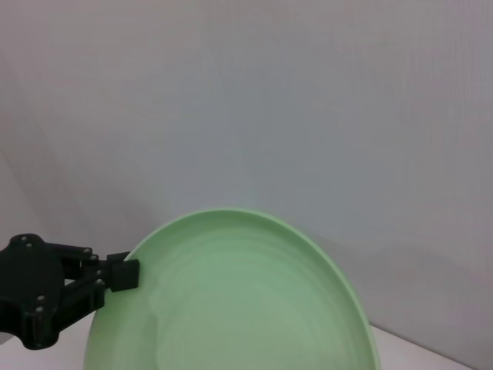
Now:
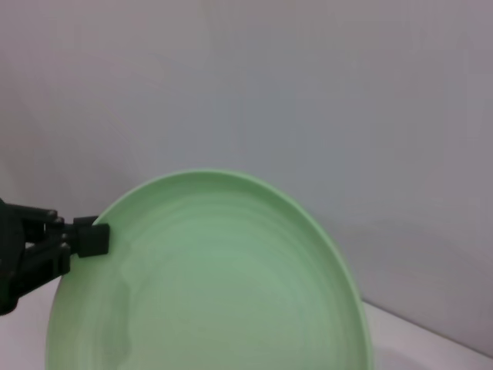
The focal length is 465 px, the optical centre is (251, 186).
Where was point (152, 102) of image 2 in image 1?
[169, 137]
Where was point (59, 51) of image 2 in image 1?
[81, 91]
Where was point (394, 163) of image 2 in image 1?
[396, 192]
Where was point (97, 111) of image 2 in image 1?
[116, 145]
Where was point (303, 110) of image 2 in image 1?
[310, 144]
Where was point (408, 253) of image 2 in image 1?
[414, 276]
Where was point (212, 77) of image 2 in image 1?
[224, 114]
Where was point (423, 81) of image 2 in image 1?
[418, 117]
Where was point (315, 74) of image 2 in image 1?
[319, 111]
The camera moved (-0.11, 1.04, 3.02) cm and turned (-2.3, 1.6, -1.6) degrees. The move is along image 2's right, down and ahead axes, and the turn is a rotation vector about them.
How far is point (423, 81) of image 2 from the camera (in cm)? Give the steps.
In image 1: (418, 117)
Lens distortion: small
Without the rotation = (418, 117) rotated by (2.3, -1.6, 1.6) degrees = (407, 103)
Parallax in y = 103 − 81 = 22 px
Pixels from centre = 103 − 186 = -83 px
Depth = (focal length × move down − pixels from centre × move ahead) / parallax = (465 × 1.04 − (-83) × 3.02) / 22 = (483.6 − (-250.66)) / 22 = 734.26 / 22 = 33.4 cm
